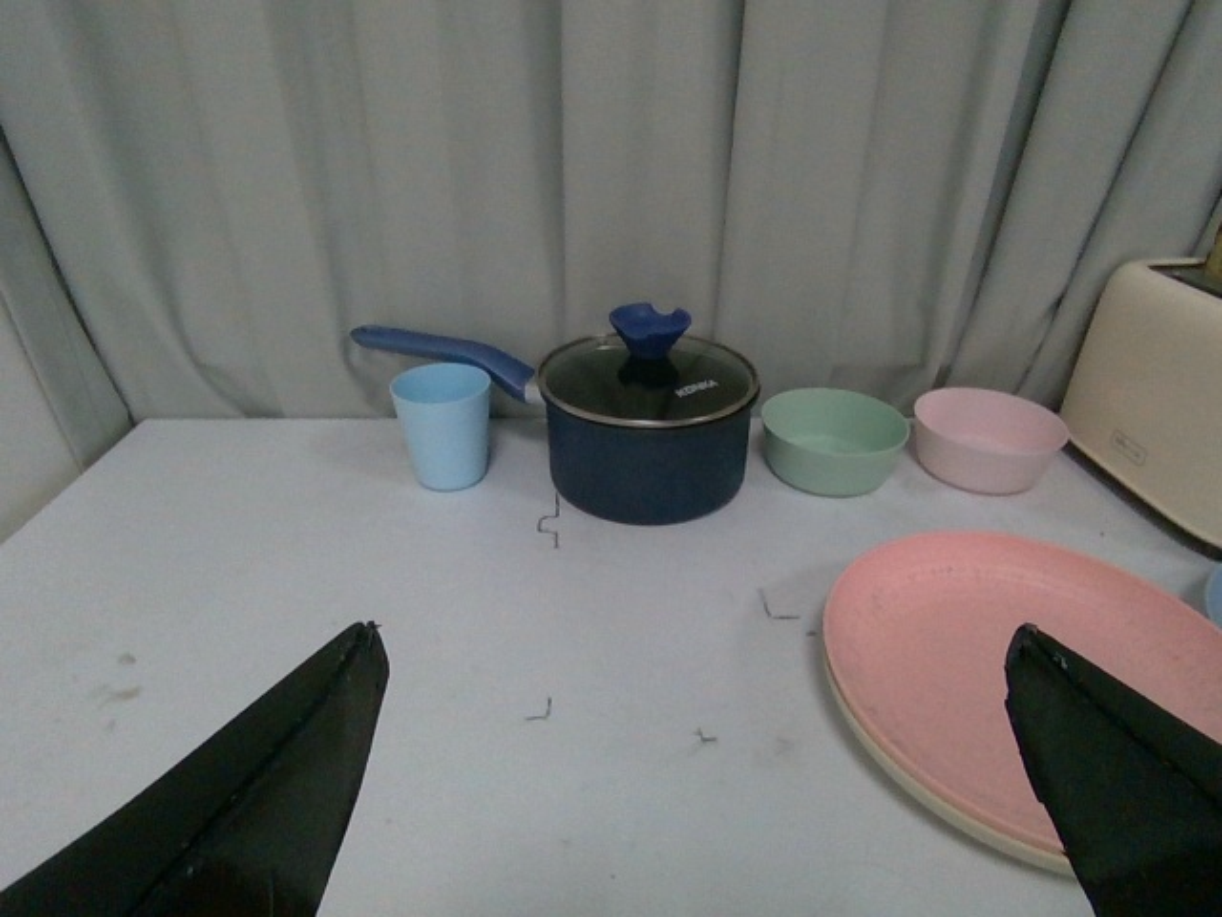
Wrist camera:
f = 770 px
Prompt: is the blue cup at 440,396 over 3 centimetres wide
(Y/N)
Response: Y.

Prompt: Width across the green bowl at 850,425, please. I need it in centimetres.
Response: The green bowl at 850,425: about 11.2 centimetres.

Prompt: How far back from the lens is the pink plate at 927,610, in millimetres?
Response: Close to 469 millimetres.

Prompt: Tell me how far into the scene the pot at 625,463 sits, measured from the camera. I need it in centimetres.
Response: Its depth is about 53.8 centimetres.

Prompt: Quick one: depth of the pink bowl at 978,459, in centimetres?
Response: Somewhere near 59.4 centimetres.

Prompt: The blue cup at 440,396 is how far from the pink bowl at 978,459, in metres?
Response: Roughly 0.429 metres.

